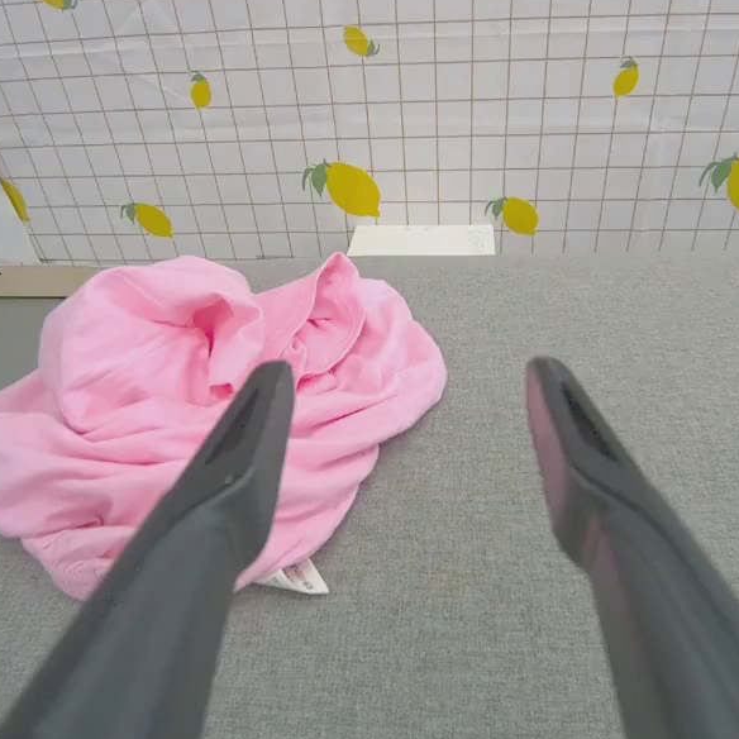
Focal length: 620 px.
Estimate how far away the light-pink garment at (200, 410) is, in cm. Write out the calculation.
Actual size ≈ 20.2 cm
Opposite edges: (61, 587), (308, 275)
Size in the image = sqrt((308 - 61)^2 + (587 - 275)^2) = 398 px
Distance = focal length * actual size / size in the image = 620 * 20.2 / 398 = 31.5 cm
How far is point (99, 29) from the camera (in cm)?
85.0
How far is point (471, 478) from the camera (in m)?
0.281
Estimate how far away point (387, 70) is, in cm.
84.6
